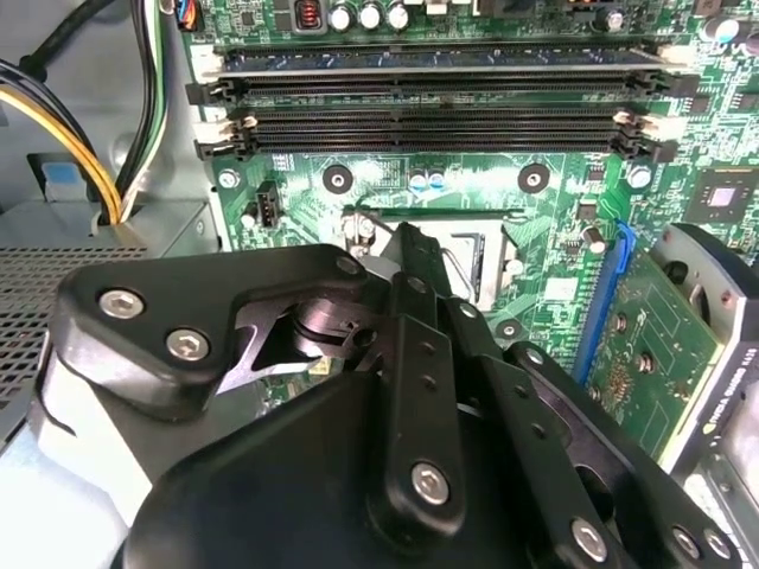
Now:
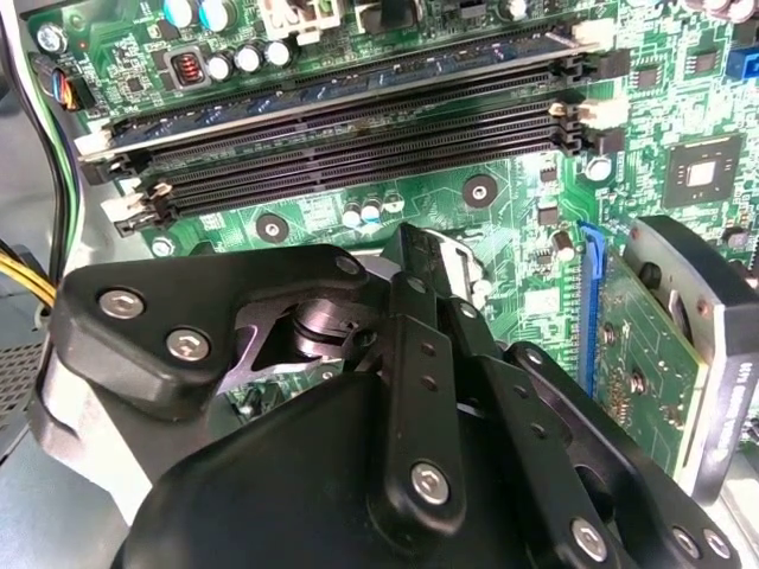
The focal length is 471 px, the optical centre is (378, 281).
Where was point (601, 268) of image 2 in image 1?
[625, 264]
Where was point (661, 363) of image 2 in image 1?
[676, 345]
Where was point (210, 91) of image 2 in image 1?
[317, 40]
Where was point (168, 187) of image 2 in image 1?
[255, 122]
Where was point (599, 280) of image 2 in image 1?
[620, 274]
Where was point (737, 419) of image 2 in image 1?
[731, 397]
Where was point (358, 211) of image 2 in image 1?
[424, 176]
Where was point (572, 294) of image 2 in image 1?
[588, 286]
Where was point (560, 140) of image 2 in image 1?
[618, 144]
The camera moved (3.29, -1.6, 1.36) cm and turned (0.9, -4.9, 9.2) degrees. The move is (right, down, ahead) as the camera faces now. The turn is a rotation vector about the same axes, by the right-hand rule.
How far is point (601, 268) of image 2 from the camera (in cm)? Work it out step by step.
Same point in image 1: (625, 264)
Lens distortion: small
Without the rotation = (625, 264) rotated by (-0.9, 4.9, -9.2) degrees = (673, 226)
Shift in x = 673 - 601 = 72 px
Pixels from centre = 673 - 378 = 295 px
Depth = (focal length * move right - pixels from centre * move ahead) / shift = (471 * 3.29 - 295 * 1.36) / 72 = (1549.59 - 401.2) / 72 = 1148.39 / 72 = 15.9 cm
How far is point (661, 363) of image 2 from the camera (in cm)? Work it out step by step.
Same point in image 1: (676, 345)
Lens distortion: small
Without the rotation = (676, 345) rotated by (-0.9, 4.9, -9.2) degrees = (744, 302)
Shift in x = 744 - 661 = 83 px
Pixels from centre = 744 - 378 = 366 px
Depth = (focal length * move right - pixels from centre * move ahead) / shift = (471 * 3.29 - 366 * 1.36) / 83 = (1549.59 - 497.76) / 83 = 1051.83 / 83 = 12.7 cm
